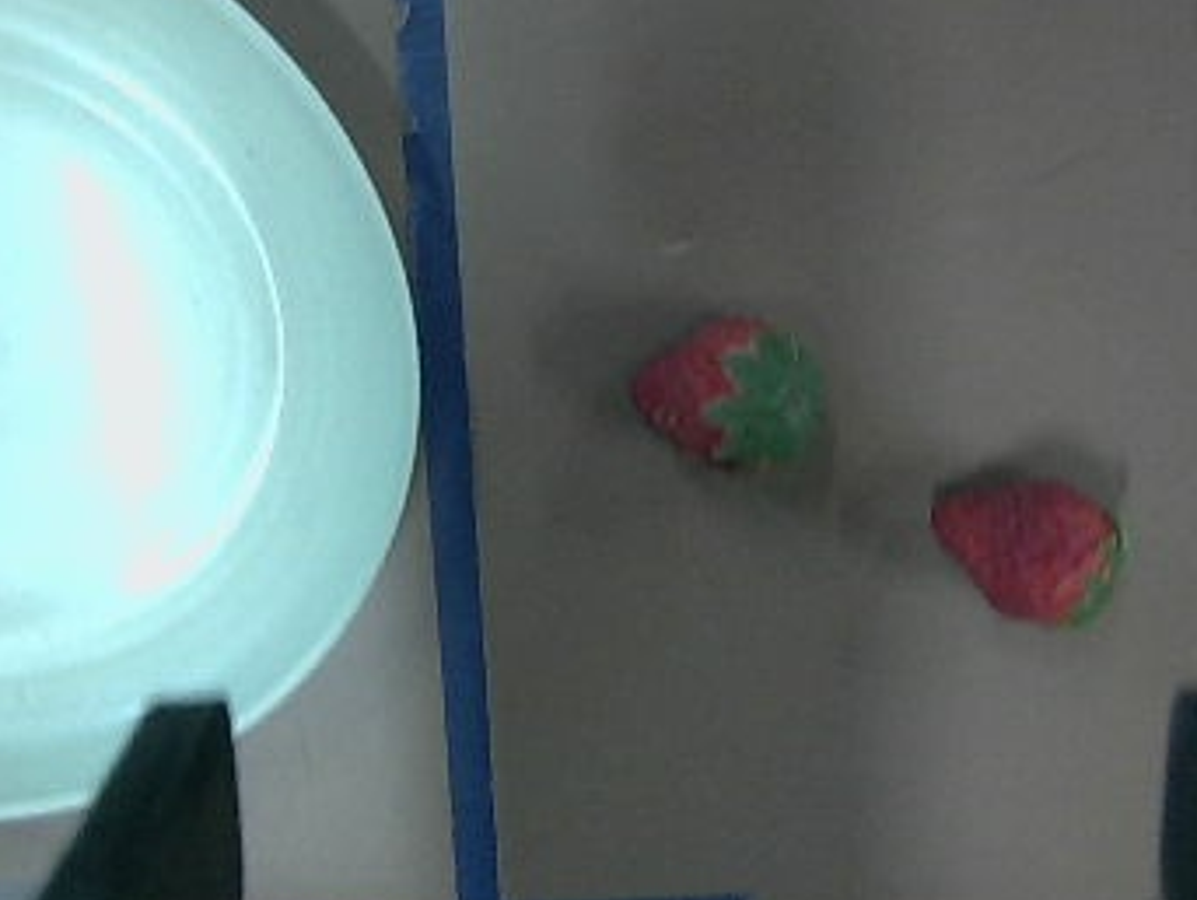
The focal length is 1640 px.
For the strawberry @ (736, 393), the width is 33 mm.
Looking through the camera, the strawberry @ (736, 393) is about 317 mm away.
